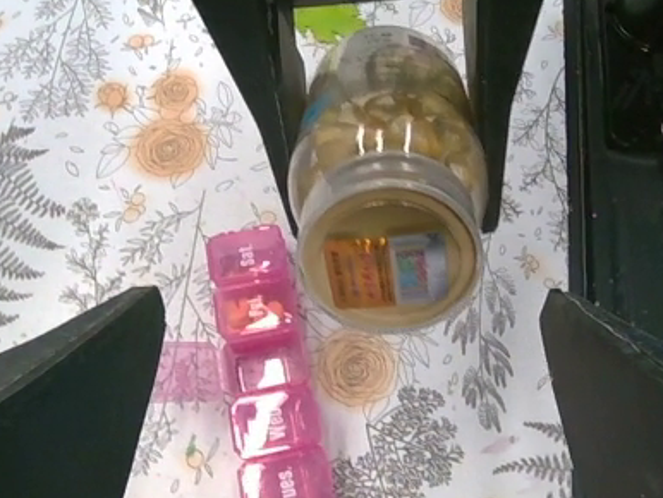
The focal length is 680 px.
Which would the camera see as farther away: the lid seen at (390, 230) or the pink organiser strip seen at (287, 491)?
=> the pink organiser strip
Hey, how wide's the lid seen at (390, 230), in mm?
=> about 37 mm
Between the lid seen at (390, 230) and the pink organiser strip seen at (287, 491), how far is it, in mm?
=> about 195 mm
